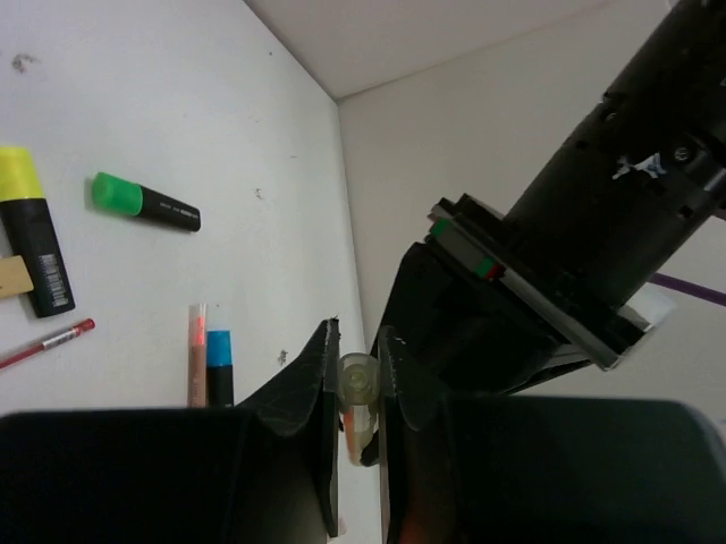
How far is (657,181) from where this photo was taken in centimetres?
14.2

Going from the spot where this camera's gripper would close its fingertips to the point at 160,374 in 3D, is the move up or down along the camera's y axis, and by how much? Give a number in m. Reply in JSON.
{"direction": "down", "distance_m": 0.062}

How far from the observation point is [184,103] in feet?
1.464

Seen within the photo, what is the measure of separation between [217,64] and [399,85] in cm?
40.0

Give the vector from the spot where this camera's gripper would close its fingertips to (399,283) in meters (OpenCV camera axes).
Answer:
(0.015, -0.016, 0.020)

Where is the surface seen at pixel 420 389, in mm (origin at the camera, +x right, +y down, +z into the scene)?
(12, 23, 88)

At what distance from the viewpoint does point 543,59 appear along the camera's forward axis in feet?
2.356

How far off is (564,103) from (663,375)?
0.422m

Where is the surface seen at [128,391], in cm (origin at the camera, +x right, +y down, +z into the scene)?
(-16.7, 8.8, 32.2)

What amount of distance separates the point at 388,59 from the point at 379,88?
6.8 cm

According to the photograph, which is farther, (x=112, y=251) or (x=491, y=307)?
(x=112, y=251)

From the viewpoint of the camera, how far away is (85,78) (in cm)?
34.1

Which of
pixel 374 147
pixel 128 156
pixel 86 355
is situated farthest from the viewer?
pixel 374 147

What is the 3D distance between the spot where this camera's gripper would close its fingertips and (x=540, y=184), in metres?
0.089

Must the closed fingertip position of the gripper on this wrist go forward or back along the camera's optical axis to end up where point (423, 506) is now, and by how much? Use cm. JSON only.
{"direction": "back", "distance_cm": 9.4}

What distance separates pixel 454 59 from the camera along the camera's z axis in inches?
30.84

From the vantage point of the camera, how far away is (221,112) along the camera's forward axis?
503 millimetres

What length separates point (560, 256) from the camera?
0.155m

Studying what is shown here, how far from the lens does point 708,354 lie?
0.566 meters

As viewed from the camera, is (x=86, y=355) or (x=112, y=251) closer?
(x=86, y=355)

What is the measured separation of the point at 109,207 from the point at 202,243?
108 mm

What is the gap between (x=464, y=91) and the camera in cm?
76.6

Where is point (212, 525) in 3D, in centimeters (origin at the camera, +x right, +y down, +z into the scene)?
(-1.2, 2.0, 3.5)

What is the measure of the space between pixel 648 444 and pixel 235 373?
0.439 metres

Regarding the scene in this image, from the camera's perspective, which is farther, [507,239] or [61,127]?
[61,127]

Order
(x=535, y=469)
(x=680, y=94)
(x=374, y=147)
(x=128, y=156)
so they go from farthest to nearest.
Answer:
1. (x=374, y=147)
2. (x=128, y=156)
3. (x=680, y=94)
4. (x=535, y=469)

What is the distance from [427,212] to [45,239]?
57.9cm
